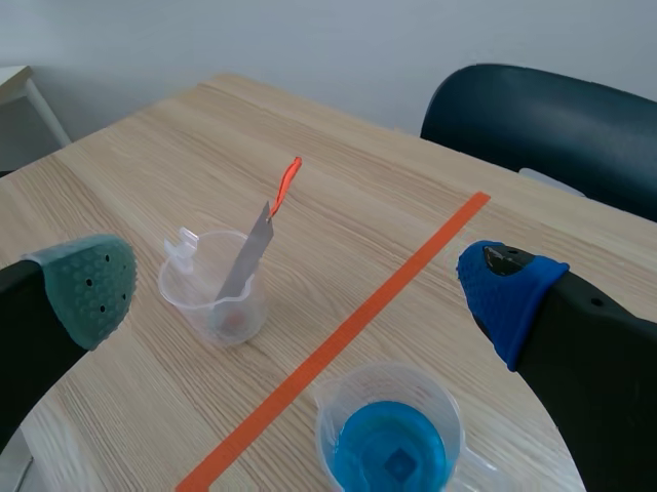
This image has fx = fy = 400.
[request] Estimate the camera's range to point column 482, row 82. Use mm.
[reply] ~614 mm
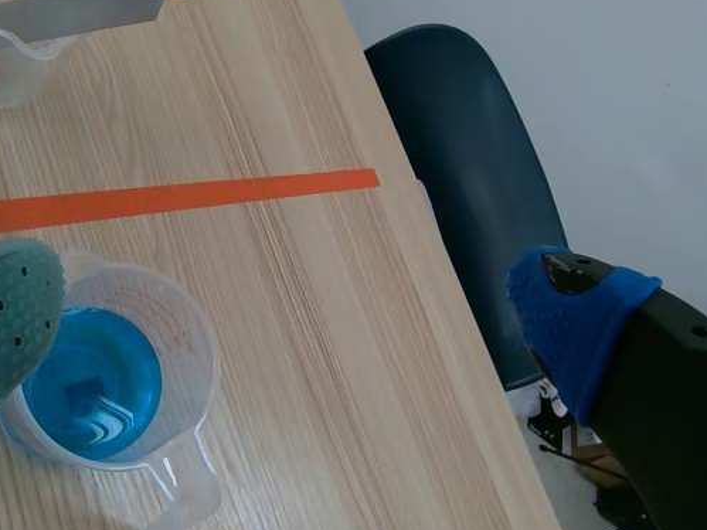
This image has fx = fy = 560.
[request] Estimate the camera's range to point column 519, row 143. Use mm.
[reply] ~656 mm
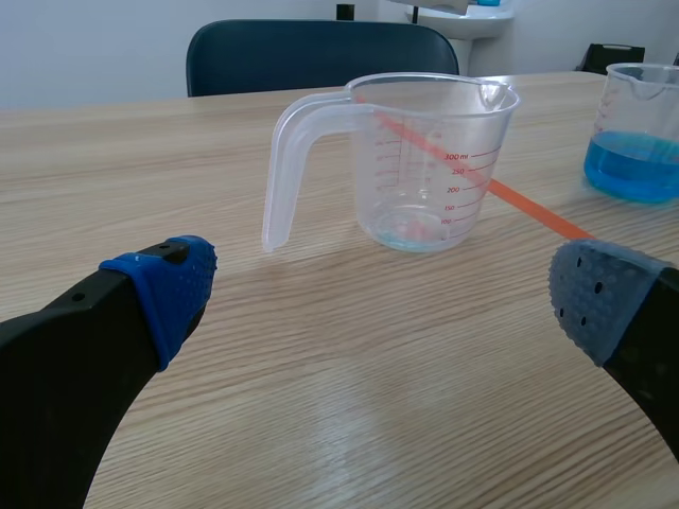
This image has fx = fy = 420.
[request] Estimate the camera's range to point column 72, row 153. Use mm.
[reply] ~369 mm
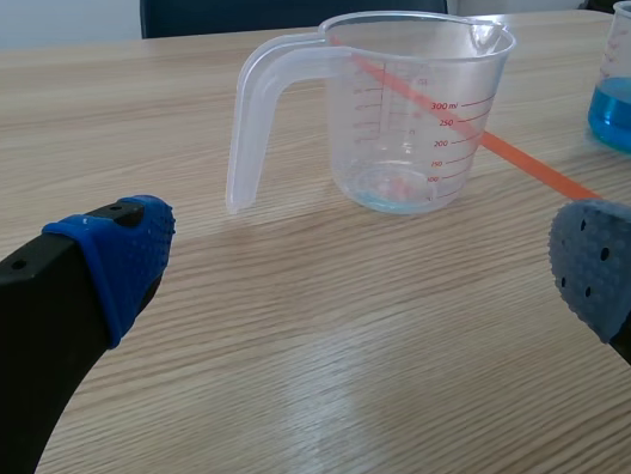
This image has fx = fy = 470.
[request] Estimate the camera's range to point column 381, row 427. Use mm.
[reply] ~154 mm
